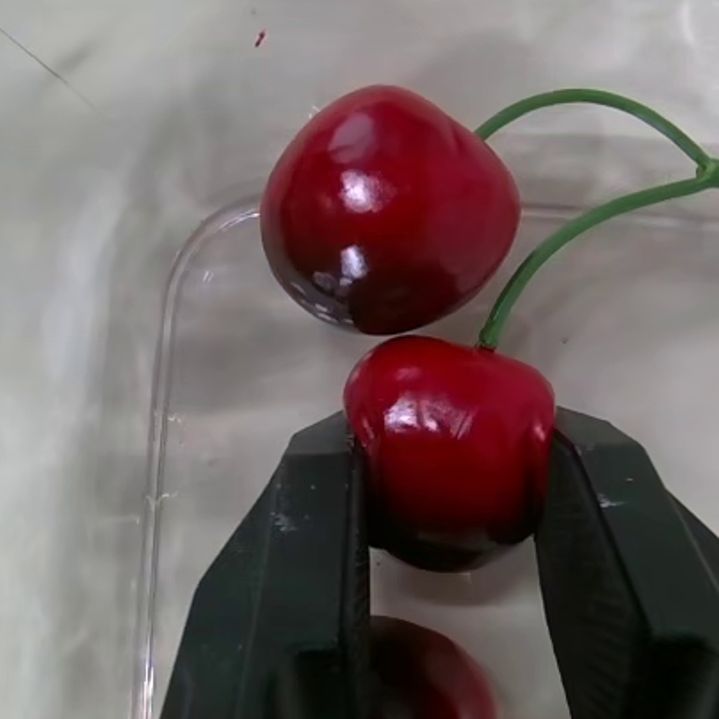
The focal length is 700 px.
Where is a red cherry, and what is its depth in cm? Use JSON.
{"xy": [388, 209], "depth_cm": 8.1}
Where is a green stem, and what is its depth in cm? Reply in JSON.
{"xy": [712, 173], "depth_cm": 10.2}
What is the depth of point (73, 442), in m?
0.10
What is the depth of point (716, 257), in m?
0.10
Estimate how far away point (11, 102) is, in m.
0.11
